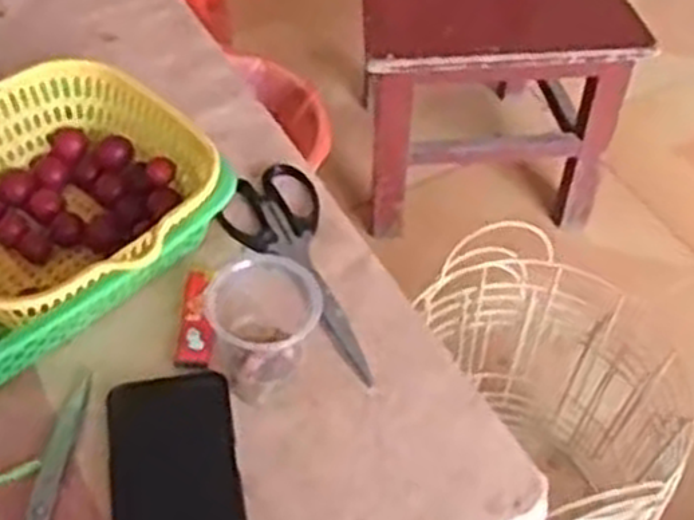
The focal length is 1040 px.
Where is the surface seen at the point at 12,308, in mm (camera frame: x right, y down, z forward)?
(-201, 29, 626)

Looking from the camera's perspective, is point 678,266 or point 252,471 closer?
point 252,471

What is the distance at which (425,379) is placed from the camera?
0.692 metres

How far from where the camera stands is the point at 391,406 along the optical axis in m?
0.676

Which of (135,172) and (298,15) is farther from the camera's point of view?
(298,15)

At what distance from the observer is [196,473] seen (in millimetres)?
634

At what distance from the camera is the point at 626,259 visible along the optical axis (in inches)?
51.67

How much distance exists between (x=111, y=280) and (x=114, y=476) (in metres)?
0.118

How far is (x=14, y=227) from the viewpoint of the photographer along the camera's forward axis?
2.400 feet

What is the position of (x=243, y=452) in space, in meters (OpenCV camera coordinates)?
(-0.063, 0.117, 0.644)

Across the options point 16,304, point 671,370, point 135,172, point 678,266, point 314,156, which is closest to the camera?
point 16,304

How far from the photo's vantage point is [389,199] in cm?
126.0

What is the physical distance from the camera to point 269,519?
0.620 meters

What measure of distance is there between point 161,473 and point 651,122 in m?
1.067

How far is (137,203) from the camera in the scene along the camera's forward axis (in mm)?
738

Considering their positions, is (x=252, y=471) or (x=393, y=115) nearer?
(x=252, y=471)

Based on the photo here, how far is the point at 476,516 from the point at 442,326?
405mm

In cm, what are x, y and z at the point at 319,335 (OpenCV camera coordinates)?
(-1.8, 5.0, 70.0)

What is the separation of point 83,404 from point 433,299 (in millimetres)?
411

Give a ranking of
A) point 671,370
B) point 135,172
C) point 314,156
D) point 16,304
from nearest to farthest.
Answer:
1. point 16,304
2. point 135,172
3. point 671,370
4. point 314,156

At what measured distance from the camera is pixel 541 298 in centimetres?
101.1

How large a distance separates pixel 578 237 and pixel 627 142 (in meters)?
0.202

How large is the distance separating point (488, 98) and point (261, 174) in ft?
2.471
